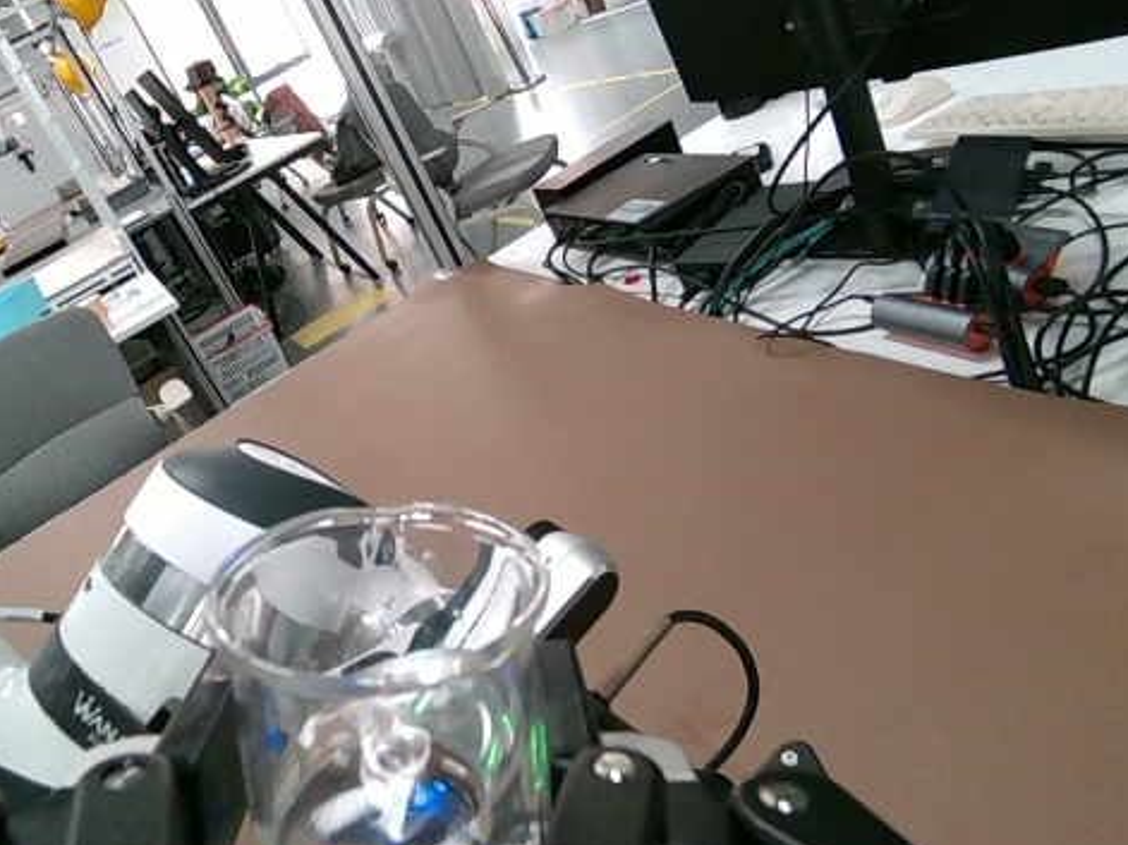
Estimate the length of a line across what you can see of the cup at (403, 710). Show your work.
Actual span ≈ 4.3 cm
Edges: (240, 710), (537, 710)
Span in pixels = 537 - 240 = 297 px
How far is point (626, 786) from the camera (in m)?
0.110
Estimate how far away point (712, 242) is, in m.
1.010
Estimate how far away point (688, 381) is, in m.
0.823
